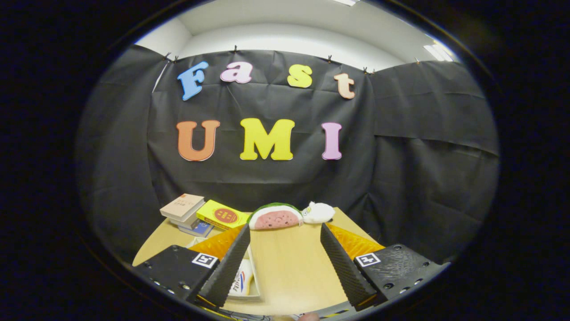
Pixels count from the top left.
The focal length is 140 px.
Q1. Estimate the distance that separates the yellow box located at 222,215 and the watermelon-slice plush located at 274,217. Report lengths in millimeters. No need to be exact. Just the number.
A1. 281

Q2. Please estimate how far pixel 364,84 lies from the small white plush located at 318,212. Report lengths in millimeters. No need to be exact. Just the number.
A2. 1397

Q3. Need depth of the small white plush located at 318,212 from the camera. Report lengths in millimeters. No need to be exact. Just the number.
A3. 749

Q4. What is the depth value of pixel 222,150, in millimeters? No need to be exact. Just the number.
A4. 905

Q5. The yellow box located at 222,215 — depth, in millimeters? No need to be exact. Just the number.
A5. 659

Q6. Nearer to camera: pixel 314,188, or the watermelon-slice plush located at 274,217?
A6. watermelon-slice plush located at 274,217

Q7. Is pixel 225,106 more in the foreground than pixel 293,240? True or false?
A7. false

Q8. please estimate depth for pixel 270,132
Report lengths in millimeters. No need to be exact. Just the number.
A8. 965

